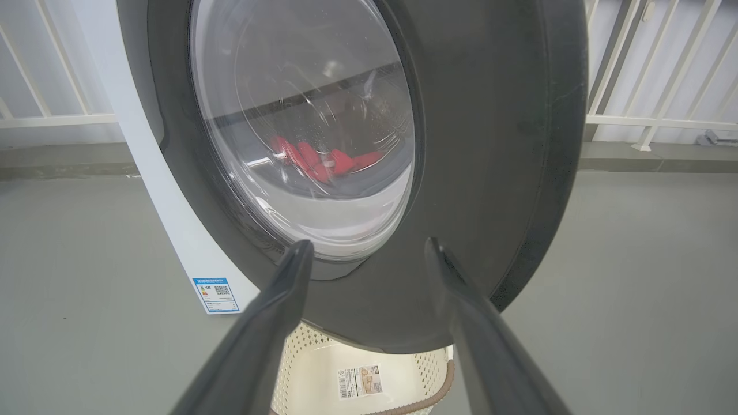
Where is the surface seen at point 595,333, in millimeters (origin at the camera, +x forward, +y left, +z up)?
(638, -521, -257)

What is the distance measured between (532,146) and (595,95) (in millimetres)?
1709

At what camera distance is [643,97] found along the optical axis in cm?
135.2

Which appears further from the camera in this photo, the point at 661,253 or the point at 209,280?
the point at 661,253

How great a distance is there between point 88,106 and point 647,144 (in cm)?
275.0

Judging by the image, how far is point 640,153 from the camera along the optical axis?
1428 millimetres

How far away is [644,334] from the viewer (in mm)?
632

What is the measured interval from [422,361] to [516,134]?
503 millimetres

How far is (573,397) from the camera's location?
51.6cm

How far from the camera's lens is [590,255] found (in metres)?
0.865

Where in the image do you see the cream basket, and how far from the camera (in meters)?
(427,375), 0.505 meters

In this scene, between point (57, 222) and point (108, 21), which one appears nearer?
point (108, 21)

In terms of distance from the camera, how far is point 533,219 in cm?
15.1

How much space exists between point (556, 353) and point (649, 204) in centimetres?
99.3

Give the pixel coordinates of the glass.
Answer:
[323, 161]

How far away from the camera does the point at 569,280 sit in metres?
0.773

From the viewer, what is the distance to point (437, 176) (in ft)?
0.582

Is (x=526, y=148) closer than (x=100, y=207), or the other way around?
(x=526, y=148)

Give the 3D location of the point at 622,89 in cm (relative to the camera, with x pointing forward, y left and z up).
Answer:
(135.5, -126.8, 67.8)
